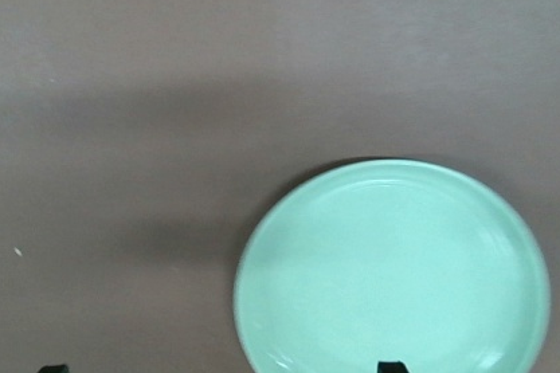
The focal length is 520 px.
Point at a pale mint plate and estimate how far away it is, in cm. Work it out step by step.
Position in the image: (394, 258)
Edges: (237, 323), (544, 269)
Size in the image = sqrt((544 - 237)**2 + (323 - 269)**2) = 312 px
True size ~ 19.9 cm
Depth = focal length * true size / size in the image = 520 * 19.9 / 312 = 33.2 cm
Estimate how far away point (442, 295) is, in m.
0.353
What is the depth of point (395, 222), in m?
0.346
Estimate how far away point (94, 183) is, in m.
0.368
